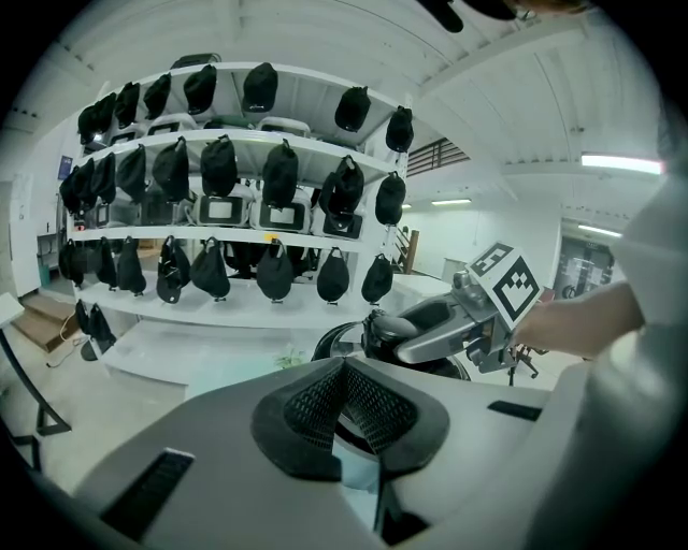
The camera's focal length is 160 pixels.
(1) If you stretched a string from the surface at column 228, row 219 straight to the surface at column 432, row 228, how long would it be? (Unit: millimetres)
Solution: approximately 4940 mm
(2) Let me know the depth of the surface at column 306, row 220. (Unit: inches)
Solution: approximately 33.6 in
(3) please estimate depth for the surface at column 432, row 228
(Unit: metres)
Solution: approximately 4.284 m
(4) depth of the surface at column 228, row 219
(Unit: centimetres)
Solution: approximately 71.2 cm
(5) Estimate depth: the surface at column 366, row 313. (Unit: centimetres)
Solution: approximately 101.3 cm
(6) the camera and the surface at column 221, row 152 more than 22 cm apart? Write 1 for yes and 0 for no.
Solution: 1
